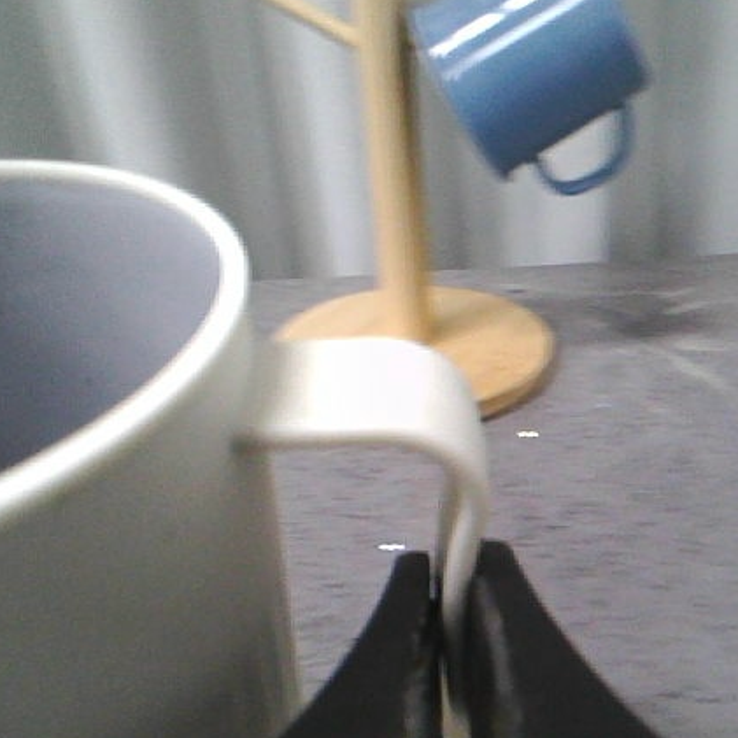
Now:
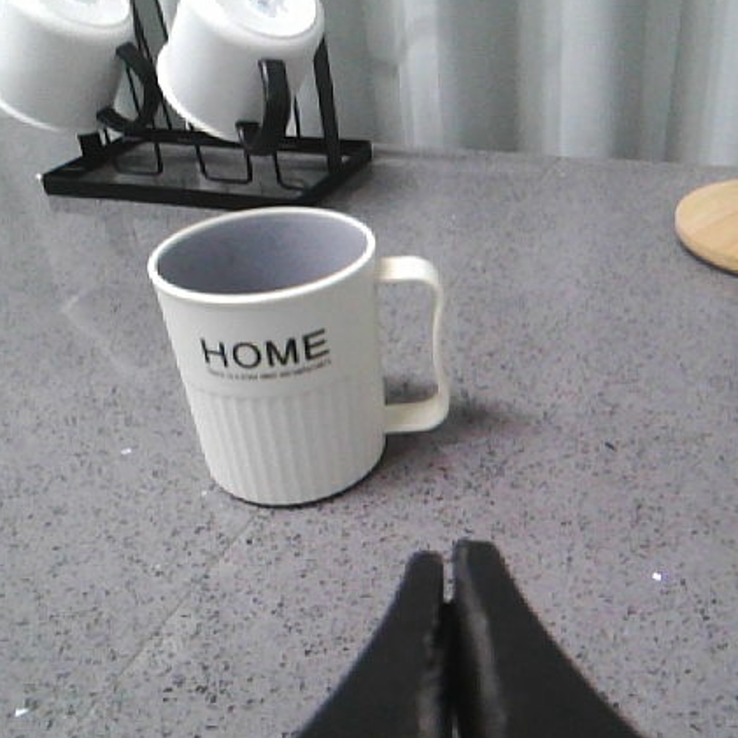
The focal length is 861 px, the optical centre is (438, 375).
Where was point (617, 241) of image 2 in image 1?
hidden
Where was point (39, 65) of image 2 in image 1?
out of view
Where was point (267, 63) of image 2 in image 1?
out of view
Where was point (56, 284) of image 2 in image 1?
out of view
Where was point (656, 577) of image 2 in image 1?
out of view
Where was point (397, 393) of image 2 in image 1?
out of view
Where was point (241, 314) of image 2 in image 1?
out of view
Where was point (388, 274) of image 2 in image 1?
out of view
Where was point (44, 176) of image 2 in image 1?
out of view
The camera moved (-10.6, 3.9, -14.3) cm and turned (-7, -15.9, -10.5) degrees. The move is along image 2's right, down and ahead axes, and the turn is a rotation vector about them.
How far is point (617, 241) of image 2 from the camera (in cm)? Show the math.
Same point in image 1: hidden, so can't triangulate
Depth by eye ≈ 54.0 cm
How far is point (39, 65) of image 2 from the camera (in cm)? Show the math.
Same point in image 1: out of view, so can't triangulate
Depth by eye ≈ 58.2 cm
